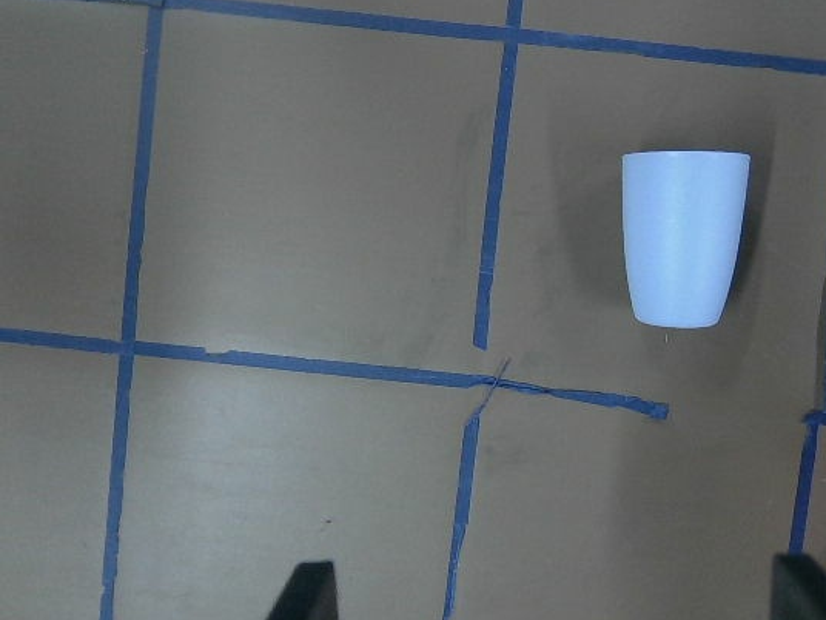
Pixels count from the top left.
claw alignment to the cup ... 9.6 cm right and 10.2 cm up.
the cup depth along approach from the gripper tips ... 27.4 cm.
